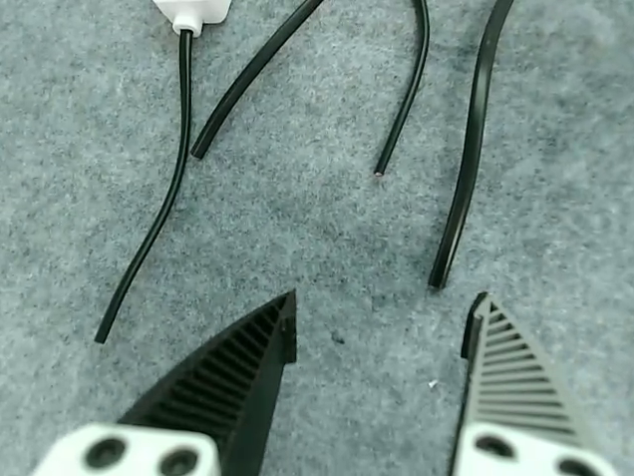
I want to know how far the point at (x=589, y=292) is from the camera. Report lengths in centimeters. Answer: It's roughly 14.0 cm from the lens.
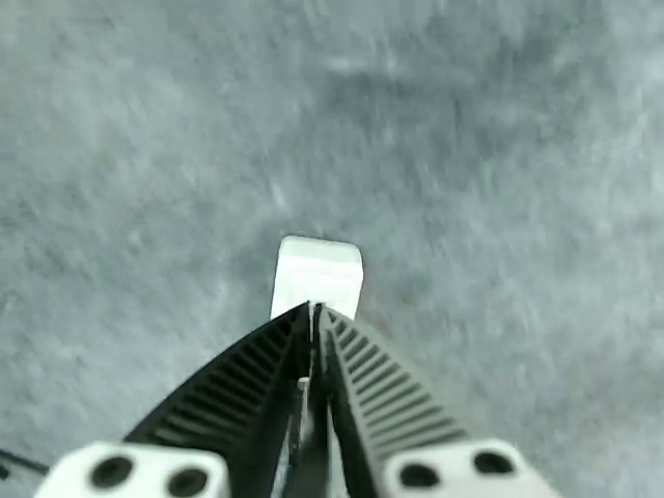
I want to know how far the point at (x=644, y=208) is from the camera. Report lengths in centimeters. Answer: It's roughly 15.2 cm from the lens.
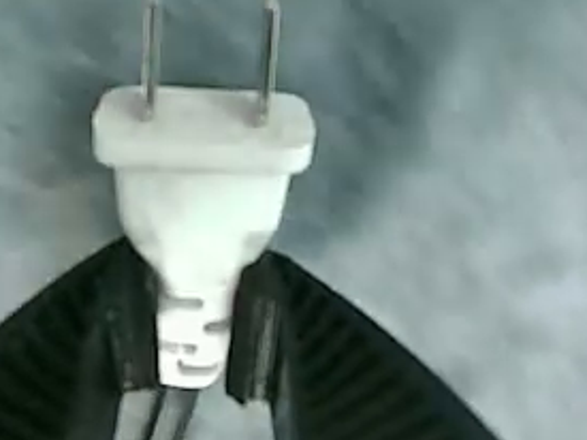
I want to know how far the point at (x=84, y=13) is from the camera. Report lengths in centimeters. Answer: It's roughly 13.5 cm from the lens.
